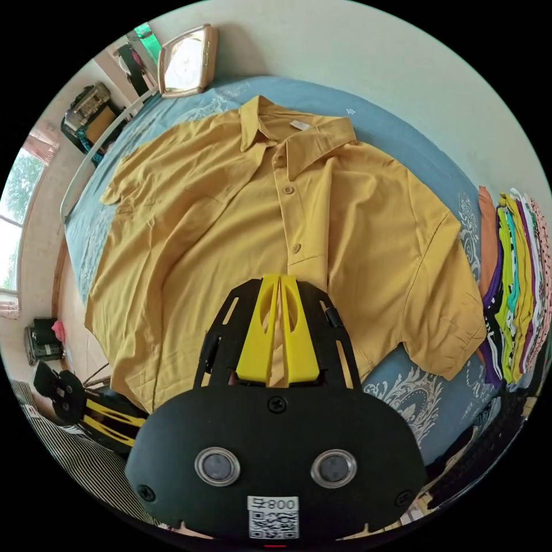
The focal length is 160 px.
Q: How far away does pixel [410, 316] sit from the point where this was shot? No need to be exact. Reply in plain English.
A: The z-distance from the camera to pixel [410, 316] is 198 mm.
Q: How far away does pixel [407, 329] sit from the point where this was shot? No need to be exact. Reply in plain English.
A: The z-distance from the camera to pixel [407, 329] is 195 mm.
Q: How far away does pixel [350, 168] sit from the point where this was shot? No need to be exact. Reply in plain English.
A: The z-distance from the camera to pixel [350, 168] is 236 mm.
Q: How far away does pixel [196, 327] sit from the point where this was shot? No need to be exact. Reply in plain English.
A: The z-distance from the camera to pixel [196, 327] is 242 mm.
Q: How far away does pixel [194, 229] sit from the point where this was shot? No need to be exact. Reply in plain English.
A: The z-distance from the camera to pixel [194, 229] is 254 mm.
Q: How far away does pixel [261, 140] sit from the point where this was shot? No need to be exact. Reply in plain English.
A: The z-distance from the camera to pixel [261, 140] is 255 mm.
